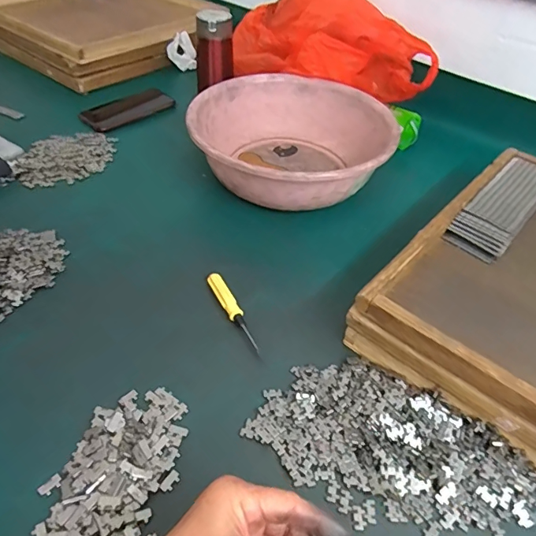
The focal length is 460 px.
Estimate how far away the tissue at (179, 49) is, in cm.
98.6
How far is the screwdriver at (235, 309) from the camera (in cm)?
51.4
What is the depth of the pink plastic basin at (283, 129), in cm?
70.0
